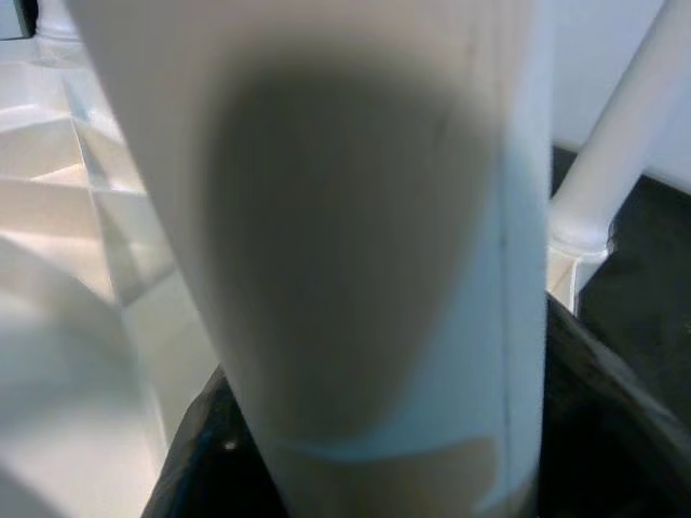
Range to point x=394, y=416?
2.1 inches.
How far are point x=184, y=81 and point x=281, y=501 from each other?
2.2 inches.
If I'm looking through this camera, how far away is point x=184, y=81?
1.6 inches.
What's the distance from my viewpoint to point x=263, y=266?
2.0 inches.
